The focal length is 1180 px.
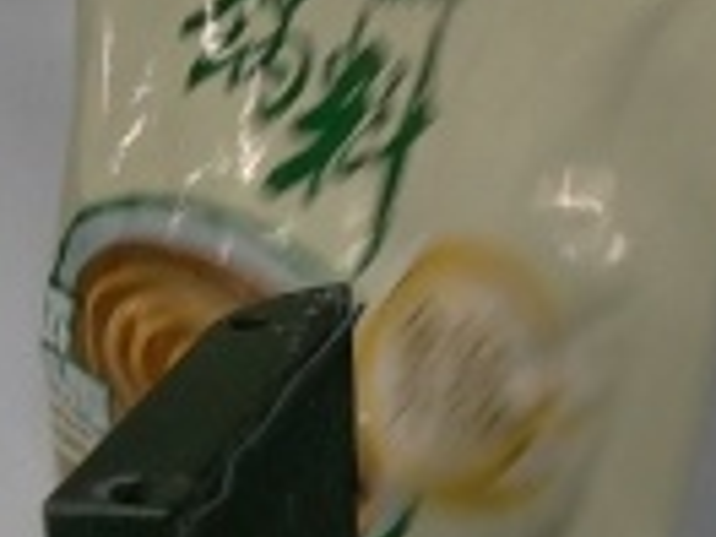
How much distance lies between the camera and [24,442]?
230mm

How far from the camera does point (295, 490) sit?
8.6 centimetres

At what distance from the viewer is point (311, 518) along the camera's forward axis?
0.293 ft

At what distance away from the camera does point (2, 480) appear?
22.6 centimetres

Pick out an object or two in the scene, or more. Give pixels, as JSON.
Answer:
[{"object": "pouch", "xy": [376, 35]}]
